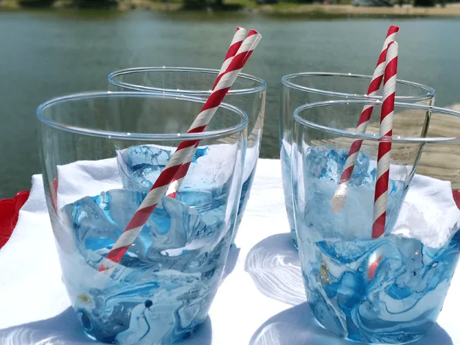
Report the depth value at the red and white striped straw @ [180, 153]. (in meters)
0.363 m

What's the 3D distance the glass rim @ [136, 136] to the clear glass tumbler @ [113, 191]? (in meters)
0.063 m

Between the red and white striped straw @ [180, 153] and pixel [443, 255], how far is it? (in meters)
0.126 m

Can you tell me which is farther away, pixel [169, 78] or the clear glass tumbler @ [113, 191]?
pixel [169, 78]

